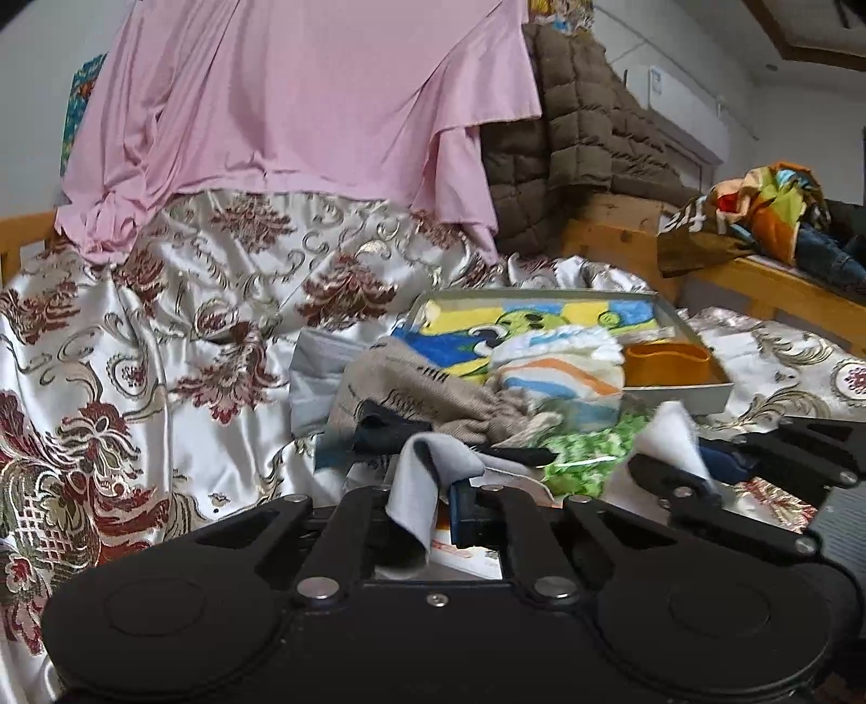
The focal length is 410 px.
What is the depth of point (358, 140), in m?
0.951
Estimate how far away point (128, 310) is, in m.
0.344
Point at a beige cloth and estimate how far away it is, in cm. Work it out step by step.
Location: (389, 375)
Edge pixels: (339, 385), (525, 397)
Apparent span = sqrt((525 - 339)^2 + (397 - 385)^2) = 186 px
Actual span: about 12.8 cm
Depth = focal length * actual span / apparent span = 410 * 12.8 / 186 = 28.2 cm
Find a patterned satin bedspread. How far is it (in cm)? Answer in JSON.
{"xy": [145, 375], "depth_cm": 27.5}
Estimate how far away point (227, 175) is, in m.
0.699
